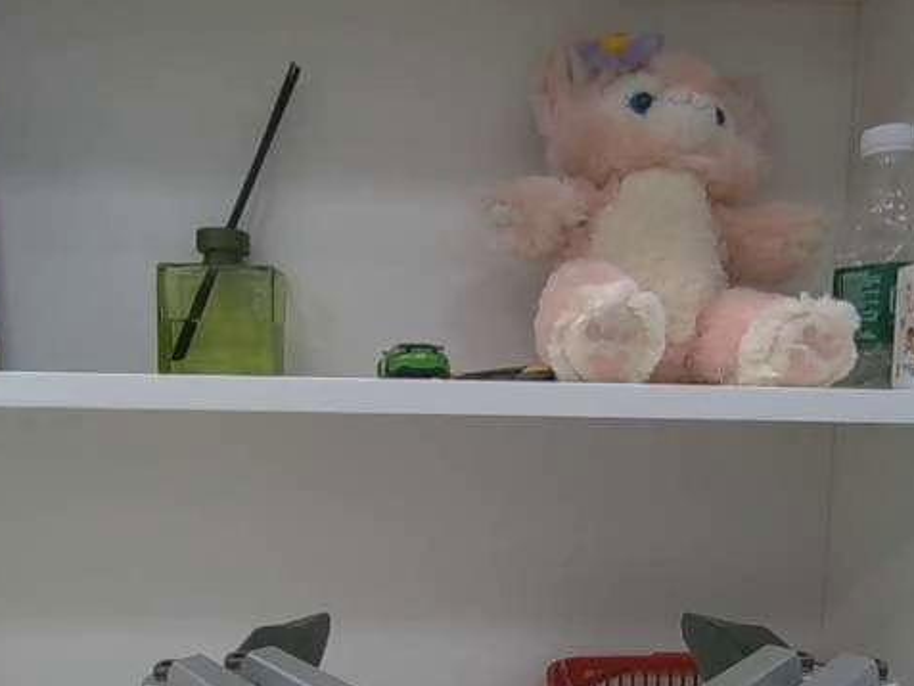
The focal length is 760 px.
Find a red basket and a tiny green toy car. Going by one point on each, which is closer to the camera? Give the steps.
Red basket: pixel (660, 673), depth: about 64.3 cm
Tiny green toy car: pixel (412, 359), depth: about 45.4 cm
Comparison: 45.4 < 64.3
Closer: tiny green toy car
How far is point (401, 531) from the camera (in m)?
0.635
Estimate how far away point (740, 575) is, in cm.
65.2
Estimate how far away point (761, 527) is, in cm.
64.9
